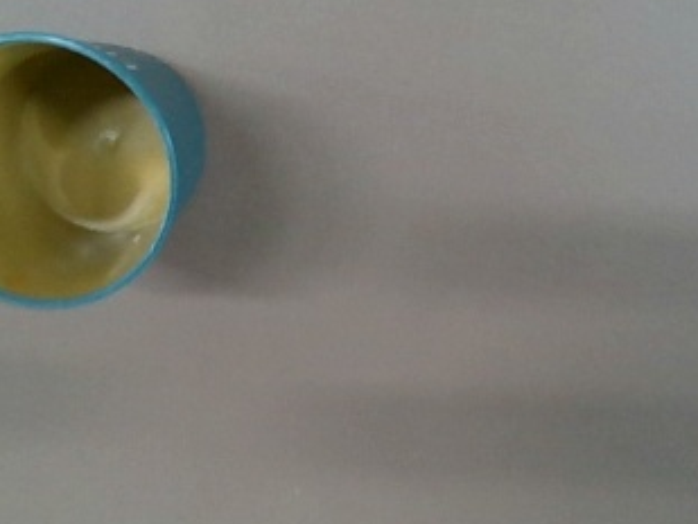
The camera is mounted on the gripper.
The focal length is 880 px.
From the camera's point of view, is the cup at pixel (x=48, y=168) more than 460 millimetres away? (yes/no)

no

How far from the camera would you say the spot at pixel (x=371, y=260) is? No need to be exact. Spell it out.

three hundred sixty-four millimetres

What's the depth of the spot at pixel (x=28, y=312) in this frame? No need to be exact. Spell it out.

three hundred sixty-six millimetres

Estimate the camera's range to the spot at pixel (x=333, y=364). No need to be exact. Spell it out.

three hundred seventy-four millimetres

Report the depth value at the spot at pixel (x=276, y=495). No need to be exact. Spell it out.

three hundred eighty-nine millimetres

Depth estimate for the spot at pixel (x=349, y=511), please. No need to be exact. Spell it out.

three hundred ninety-one millimetres

